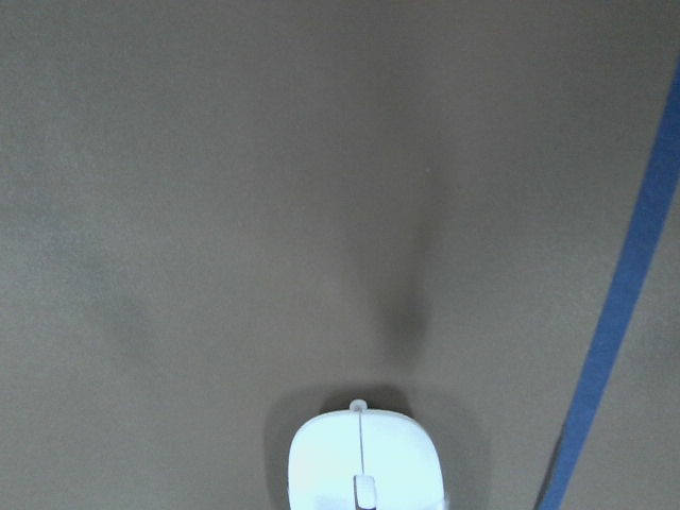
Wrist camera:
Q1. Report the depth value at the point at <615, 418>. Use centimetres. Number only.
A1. 18.1

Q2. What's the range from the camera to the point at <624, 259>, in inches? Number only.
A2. 6.0

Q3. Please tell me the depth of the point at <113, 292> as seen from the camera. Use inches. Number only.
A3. 6.7

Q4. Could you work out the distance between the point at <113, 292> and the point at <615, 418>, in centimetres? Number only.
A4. 18.6

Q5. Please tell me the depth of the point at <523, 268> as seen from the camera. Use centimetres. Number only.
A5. 15.6

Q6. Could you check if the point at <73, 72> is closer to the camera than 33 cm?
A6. Yes

